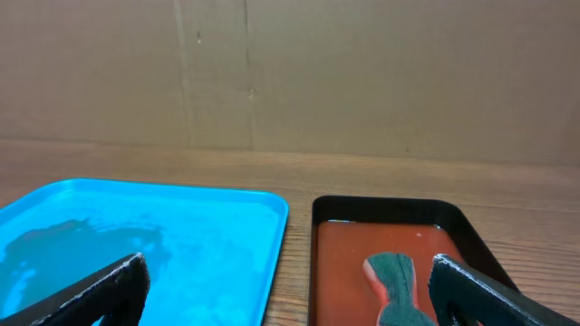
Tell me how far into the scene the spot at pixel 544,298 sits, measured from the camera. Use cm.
Around 29.6 cm.
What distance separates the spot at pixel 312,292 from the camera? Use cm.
That's 28.8 cm.
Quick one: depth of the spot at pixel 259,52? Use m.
It's roughly 0.568 m from the lens.
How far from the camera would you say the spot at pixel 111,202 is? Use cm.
It's about 46.2 cm away.
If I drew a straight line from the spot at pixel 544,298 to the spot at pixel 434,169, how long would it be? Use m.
Roughly 0.293 m in a straight line.
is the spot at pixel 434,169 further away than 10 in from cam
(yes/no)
Yes
